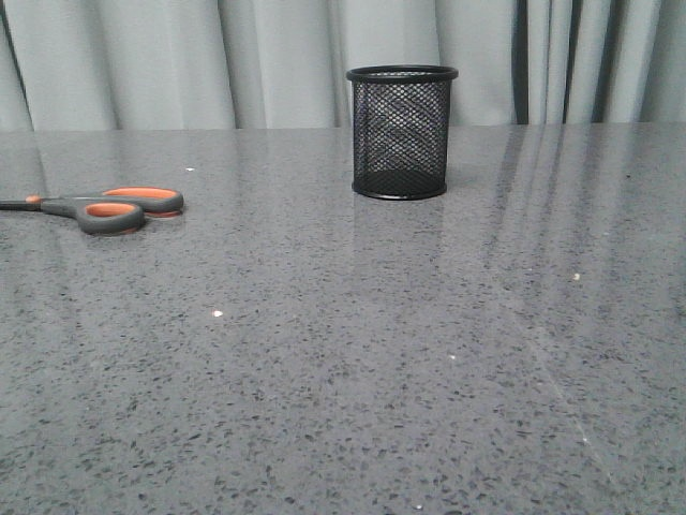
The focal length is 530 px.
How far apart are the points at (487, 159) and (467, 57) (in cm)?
14.1
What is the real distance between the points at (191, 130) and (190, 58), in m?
0.091
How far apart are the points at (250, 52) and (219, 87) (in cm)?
7.2
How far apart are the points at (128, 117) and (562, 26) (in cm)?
59.3
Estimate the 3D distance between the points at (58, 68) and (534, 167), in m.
0.643
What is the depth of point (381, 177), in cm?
42.3
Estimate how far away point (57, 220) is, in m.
0.397
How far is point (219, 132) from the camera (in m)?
0.705
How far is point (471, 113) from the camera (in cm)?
73.9
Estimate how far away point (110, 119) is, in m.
0.705
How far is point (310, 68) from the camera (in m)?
0.678
